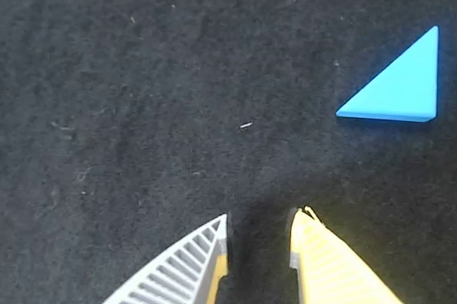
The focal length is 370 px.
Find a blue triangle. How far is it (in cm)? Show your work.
Pixel: (402, 85)
Endpoints: (384, 68), (429, 120)
Span in pixels = √((429 − 384)² + (120 − 68)²) = 69 px
Actual span ≈ 2.4 cm
Distance from the camera = focal length × actual span ÷ span in pixels = 370 × 2.4 ÷ 69 = 12.9 cm
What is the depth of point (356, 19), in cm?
13.7
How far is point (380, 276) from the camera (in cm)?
13.8
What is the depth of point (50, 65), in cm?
13.3
